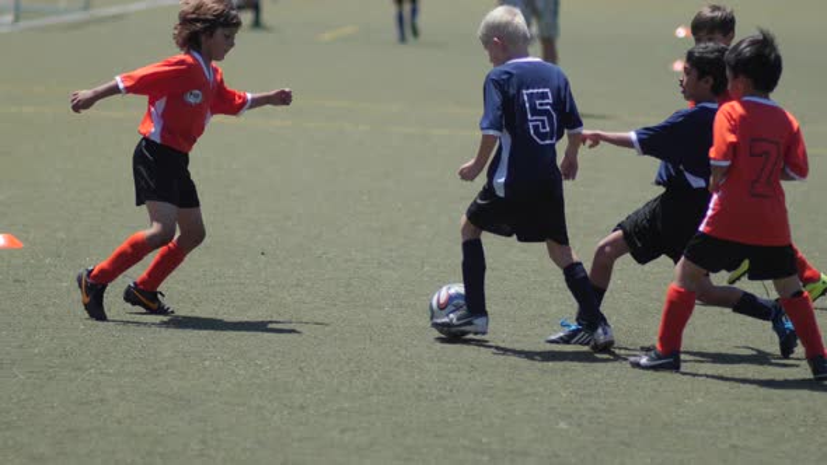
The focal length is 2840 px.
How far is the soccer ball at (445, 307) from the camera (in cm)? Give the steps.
Edges: (447, 283), (447, 337)
True size: about 28.6 cm
Apparent size = 337 - 283 = 54 px
Depth = focal length * true size / apparent size = 2840 * 28.6 / 54 = 1504.1 cm
